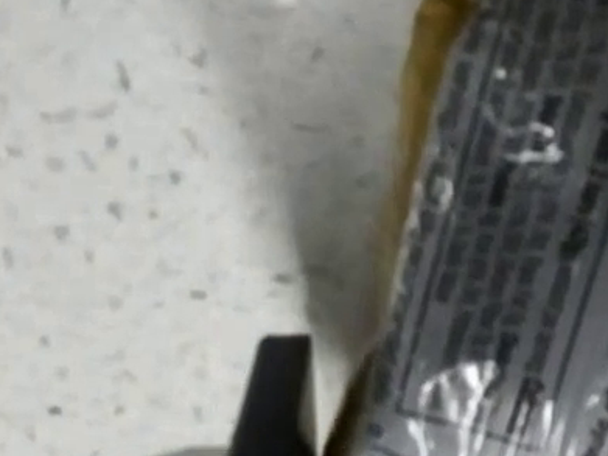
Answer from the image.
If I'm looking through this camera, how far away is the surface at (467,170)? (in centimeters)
13.4
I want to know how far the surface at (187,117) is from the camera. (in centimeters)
16.7
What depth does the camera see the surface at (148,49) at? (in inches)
6.5
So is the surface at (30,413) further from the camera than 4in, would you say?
yes
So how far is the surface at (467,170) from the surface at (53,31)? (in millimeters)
68
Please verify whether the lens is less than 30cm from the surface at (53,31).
yes
